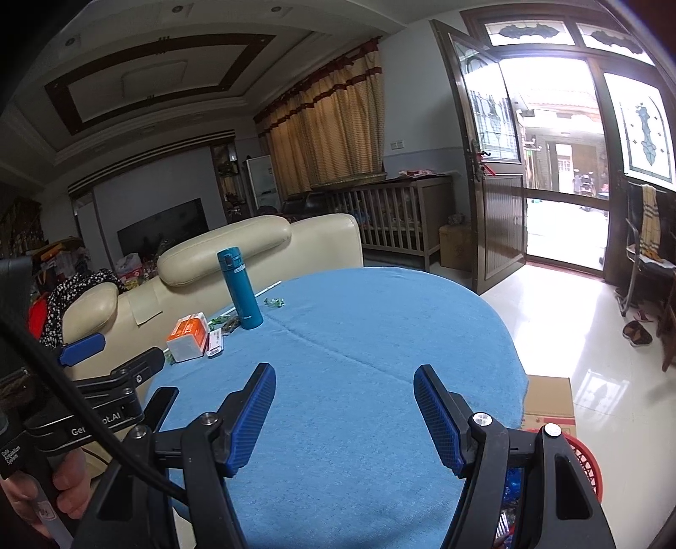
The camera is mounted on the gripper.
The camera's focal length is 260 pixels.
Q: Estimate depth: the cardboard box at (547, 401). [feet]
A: 1.4 ft.
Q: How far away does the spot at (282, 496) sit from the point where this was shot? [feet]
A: 0.8 ft.
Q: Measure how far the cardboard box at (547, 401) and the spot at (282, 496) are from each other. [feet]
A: 2.0 ft.
